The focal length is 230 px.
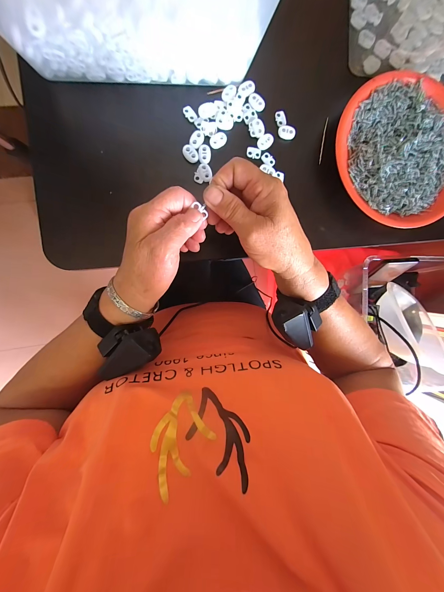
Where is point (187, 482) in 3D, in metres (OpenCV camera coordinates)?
(-0.025, 0.132, 0.160)

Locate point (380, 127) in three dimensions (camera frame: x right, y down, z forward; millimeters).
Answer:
(209, -222, 298)

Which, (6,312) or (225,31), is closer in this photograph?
(225,31)

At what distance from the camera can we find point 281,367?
0.222m

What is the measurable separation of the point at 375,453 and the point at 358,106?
1.257 feet

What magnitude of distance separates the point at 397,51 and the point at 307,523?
0.534 m

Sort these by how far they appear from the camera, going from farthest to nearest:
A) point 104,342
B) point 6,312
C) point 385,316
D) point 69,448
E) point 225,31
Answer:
point 6,312, point 385,316, point 225,31, point 104,342, point 69,448

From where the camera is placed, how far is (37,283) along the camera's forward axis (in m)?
1.065

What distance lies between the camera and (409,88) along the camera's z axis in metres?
0.292

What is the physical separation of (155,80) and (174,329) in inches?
12.39

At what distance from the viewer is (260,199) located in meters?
0.202

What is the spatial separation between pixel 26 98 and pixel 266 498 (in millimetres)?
458

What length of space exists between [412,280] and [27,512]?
82.0cm

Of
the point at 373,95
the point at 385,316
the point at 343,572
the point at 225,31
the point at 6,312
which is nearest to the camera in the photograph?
the point at 343,572

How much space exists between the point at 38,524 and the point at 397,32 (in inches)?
24.79

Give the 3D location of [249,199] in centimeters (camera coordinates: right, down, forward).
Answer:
(2.6, -9.0, 21.2)

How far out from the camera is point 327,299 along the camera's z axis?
0.811ft

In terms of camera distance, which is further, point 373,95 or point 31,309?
point 31,309

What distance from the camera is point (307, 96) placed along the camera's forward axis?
0.342m

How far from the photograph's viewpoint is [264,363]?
0.737 feet

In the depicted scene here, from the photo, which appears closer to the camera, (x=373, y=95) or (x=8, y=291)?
(x=373, y=95)

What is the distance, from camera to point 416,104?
0.292 metres

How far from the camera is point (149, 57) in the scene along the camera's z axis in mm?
245
